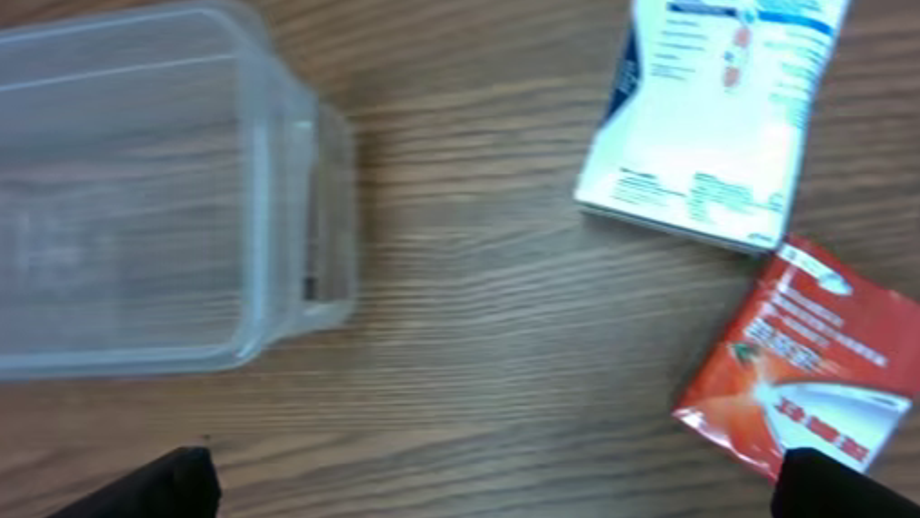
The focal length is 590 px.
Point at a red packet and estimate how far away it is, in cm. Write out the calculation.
Pixel: (817, 363)
Edge pixels: (752, 466), (873, 285)
Span in the image = √((873 - 752)² + (466 - 285)²) = 218 px
Physical span ≈ 8.4 cm
Depth = focal length × physical span / span in the image = 590 × 8.4 / 218 = 22.7 cm
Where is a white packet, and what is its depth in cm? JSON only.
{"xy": [721, 96], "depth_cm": 23.1}
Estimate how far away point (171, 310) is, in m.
0.322
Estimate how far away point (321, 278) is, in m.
0.246
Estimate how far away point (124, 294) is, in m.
0.329
